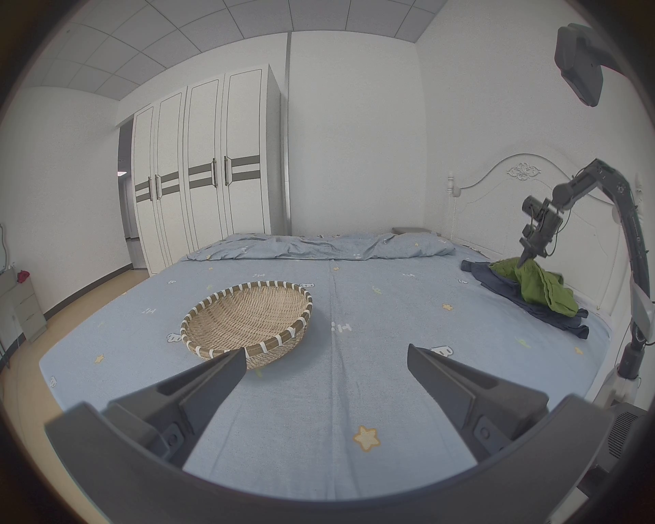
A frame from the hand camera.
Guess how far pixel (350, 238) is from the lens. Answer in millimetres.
1068mm, roughly.
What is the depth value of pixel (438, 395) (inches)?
It's 2.4in away.
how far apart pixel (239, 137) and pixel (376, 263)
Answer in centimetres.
137.6cm
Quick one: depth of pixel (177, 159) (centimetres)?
111.8cm from the camera.
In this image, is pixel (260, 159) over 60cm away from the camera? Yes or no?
yes
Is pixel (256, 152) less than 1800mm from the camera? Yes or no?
yes
